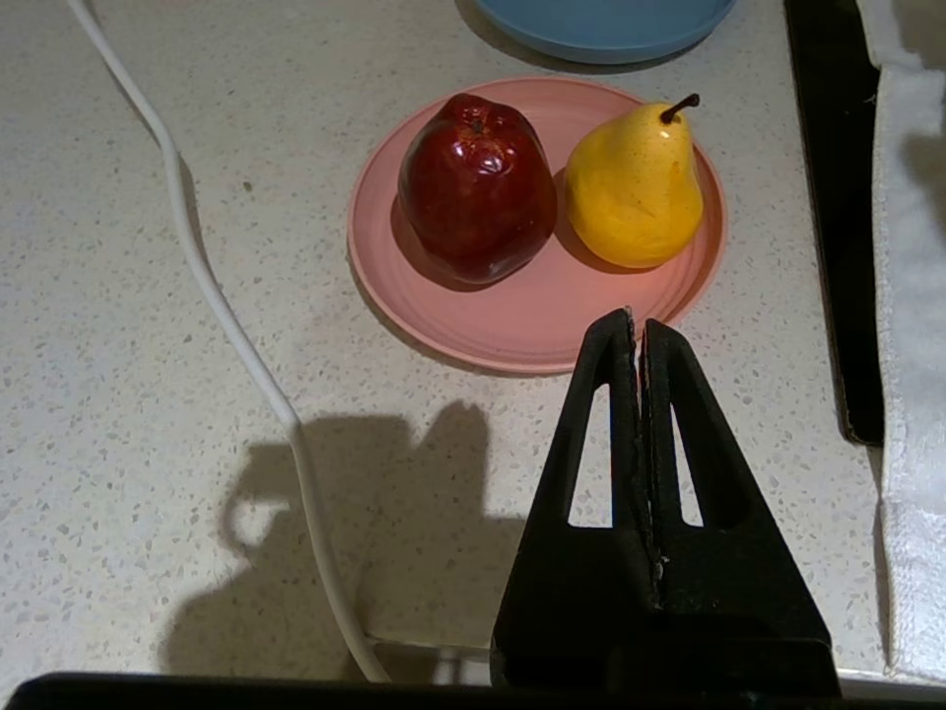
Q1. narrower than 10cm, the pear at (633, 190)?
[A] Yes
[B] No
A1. A

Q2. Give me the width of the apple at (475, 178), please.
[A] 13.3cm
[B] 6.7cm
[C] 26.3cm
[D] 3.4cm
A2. B

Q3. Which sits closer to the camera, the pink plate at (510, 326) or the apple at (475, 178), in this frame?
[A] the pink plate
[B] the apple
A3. B

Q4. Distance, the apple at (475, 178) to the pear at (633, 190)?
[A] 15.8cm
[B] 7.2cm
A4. B

